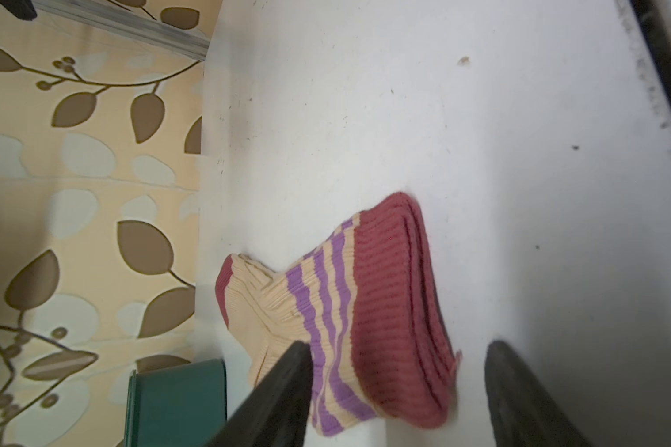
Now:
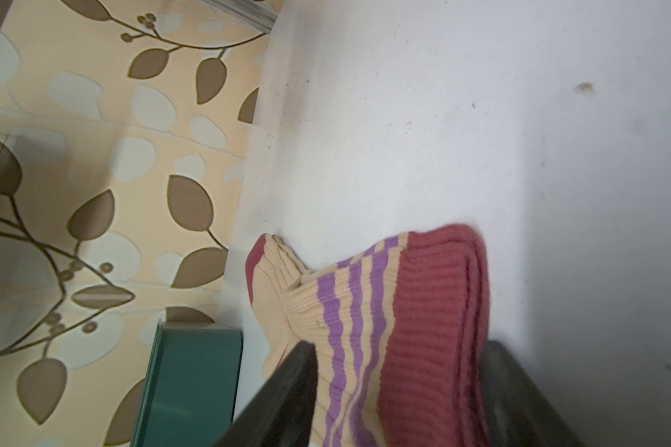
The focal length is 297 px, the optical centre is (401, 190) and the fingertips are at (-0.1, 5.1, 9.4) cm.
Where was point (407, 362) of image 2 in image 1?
[371, 316]
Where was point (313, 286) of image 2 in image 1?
[283, 280]
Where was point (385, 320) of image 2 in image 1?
[349, 291]
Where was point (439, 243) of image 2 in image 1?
[382, 213]
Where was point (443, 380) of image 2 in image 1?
[400, 318]
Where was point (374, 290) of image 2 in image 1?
[337, 269]
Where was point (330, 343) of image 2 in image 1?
[306, 329]
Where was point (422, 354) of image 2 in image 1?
[381, 305]
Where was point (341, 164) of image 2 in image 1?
[293, 169]
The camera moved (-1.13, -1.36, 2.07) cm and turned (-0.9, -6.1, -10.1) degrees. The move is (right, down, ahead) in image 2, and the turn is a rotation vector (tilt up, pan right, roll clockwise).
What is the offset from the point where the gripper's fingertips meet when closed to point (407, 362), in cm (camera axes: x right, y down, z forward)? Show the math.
In image 1: (371, 316)
Lens distortion: small
Without the rotation = (371, 316) rotated by (0.9, 6.1, 10.1) degrees = (382, 305)
Shift in y = 305 - 362 = -57 px
Pixels from centre = 305 - 190 = 115 px
Depth = (focal length · move down - pixels from centre · move ahead) / shift = (297 · (-1.36) - 115 · 2.07) / (-57) = (-403.92 - 238.05) / (-57) = -641.97 / (-57) = 11.3 cm
Right of the camera ≈ 0.2 cm
Down from the camera ≈ 6.1 cm
Offset = (right, down, depth) - fingertips = (0.2, 6.1, 11.3) - (-0.1, 5.1, 9.4) = (0.3, 1.0, 1.9) cm
Would the fingertips close on that exact spot? maybe
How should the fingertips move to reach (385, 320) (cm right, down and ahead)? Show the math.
In image 1: (349, 291)
Lens distortion: small
Without the rotation = (349, 291) rotated by (0.9, 6.1, 10.1) degrees = (365, 277)
Shift in y = 277 - 320 = -43 px
Pixels from centre = 277 - 190 = 87 px
Depth = (focal length · move down - pixels from centre · move ahead) / shift = (297 · (-1.36) - 87 · 2.07) / (-43) = (-403.92 - 180.09) / (-43) = -584.01 / (-43) = 13.6 cm
Right of the camera ≈ -0.7 cm
Down from the camera ≈ 5.6 cm
Offset = (right, down, depth) - fingertips = (-0.7, 5.6, 13.6) - (-0.1, 5.1, 9.4) = (-0.6, 0.5, 4.2) cm
Would the fingertips close on that exact spot? no
